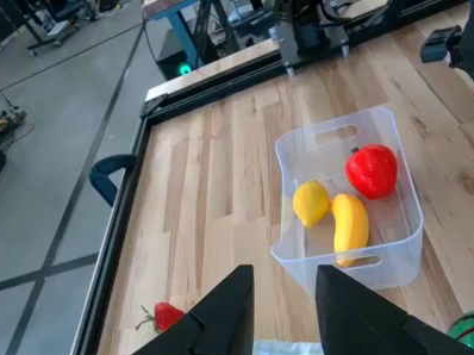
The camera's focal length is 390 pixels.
Hey, the gripper's getting a bit close to the lemon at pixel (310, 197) — which way should it scoot sideways to back off?
Answer: Left
Identify the direction, left or right, in which the banana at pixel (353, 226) must move to be horizontally centred in the picture.
Answer: Left
Gripper needs to line up with the red fruit at pixel (370, 164). Right or left?
Answer: Right
Does moving the gripper forward 170 mm result in the fingertips stopping short of the banana?
Answer: Yep
Judging by the image, which way, down or up, should the banana go to reach the red fruit at pixel (370, 164)?
Answer: Up
